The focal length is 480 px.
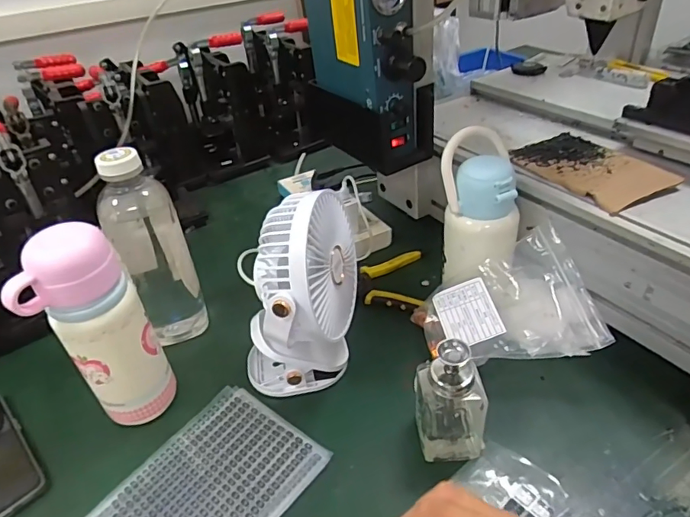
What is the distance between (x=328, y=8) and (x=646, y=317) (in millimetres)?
490

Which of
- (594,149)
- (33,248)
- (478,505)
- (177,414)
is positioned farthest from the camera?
(594,149)

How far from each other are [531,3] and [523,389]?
1.366 ft

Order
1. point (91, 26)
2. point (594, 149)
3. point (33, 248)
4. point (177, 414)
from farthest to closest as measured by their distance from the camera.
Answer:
point (91, 26), point (594, 149), point (177, 414), point (33, 248)

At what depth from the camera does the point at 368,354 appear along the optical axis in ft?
1.80

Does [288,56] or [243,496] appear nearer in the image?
[243,496]

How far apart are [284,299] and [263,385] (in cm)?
15.6

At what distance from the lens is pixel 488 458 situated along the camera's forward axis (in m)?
0.44

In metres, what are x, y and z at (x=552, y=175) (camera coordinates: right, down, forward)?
(0.237, -0.095, 0.551)

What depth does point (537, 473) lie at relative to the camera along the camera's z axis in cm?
42.4

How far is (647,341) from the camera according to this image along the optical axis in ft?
1.60

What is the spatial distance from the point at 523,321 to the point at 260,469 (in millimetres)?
319

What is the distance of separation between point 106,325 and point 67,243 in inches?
3.06

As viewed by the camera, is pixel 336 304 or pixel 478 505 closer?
pixel 478 505

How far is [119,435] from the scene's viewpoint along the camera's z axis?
48.8 cm

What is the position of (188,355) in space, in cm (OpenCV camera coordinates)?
(-18.7, 11.7, 57.9)

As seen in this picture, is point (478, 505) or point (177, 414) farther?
point (177, 414)

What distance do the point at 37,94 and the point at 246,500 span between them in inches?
27.70

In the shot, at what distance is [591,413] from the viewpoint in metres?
0.47

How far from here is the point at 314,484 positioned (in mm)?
429

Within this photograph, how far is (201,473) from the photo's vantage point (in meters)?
0.44

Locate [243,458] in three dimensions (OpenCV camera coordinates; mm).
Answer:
(-95, 188, 453)

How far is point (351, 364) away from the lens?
1.768ft
